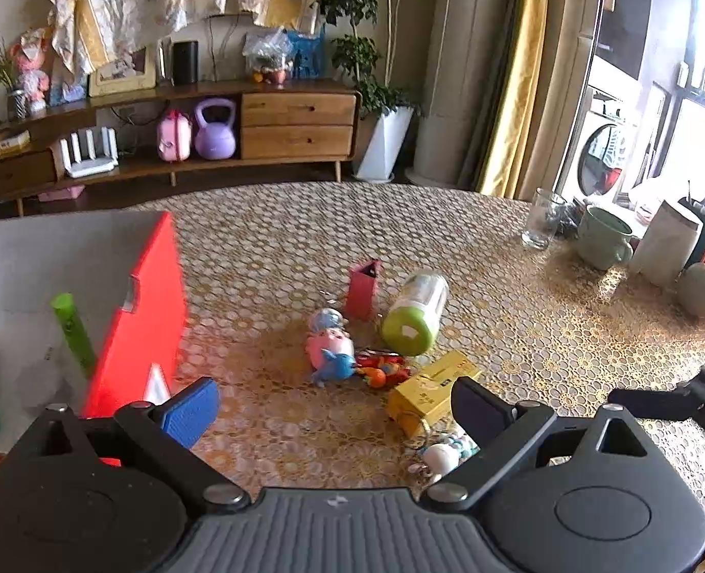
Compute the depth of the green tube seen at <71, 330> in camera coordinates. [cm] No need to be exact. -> Close to 21 cm.
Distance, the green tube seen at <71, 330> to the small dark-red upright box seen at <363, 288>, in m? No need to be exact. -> It's about 0.24 m.
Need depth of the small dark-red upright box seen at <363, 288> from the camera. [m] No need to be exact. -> About 0.33 m.
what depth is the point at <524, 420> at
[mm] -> About 86 mm.
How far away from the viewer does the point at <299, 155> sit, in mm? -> 1584 mm from the camera.
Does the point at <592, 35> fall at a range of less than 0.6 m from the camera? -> Nope.
